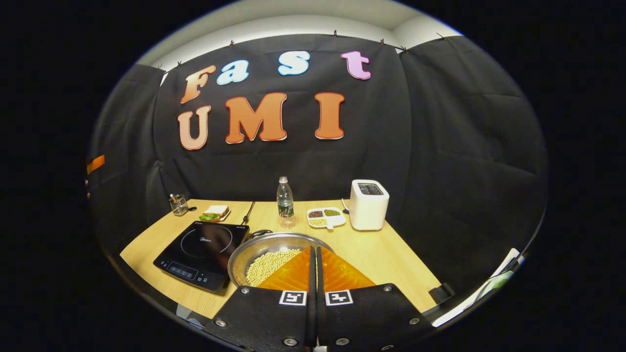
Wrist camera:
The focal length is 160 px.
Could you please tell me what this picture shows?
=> It shows a fisheye view of a wooden table with a black cooktop, a metal pan of pale yellowish pieces, a bottle, a divided white dish and a white appliance, in front of a black backdrop with colourful letters.
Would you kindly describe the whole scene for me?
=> A wooden table stands in front of black curtains, with large letters reading "Fast UMI" hung above it. On the table are a black cooktop, a metal pan holding many small pale pieces, a clear bottle, a divided white dish with food-like contents and a white boxy appliance. A gripper with orange fingers and black-and-white square markers reaches in from the bottom of the view.
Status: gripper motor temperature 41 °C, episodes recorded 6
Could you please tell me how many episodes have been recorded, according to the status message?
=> The status message says 6 episodes have been recorded.
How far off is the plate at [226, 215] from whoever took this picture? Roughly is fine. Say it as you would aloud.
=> Six hundred twenty millimetres.
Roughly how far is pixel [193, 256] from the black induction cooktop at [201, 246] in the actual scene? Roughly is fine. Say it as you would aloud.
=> Fifty-five millimetres.
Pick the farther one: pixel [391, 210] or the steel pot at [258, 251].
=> Pixel [391, 210].
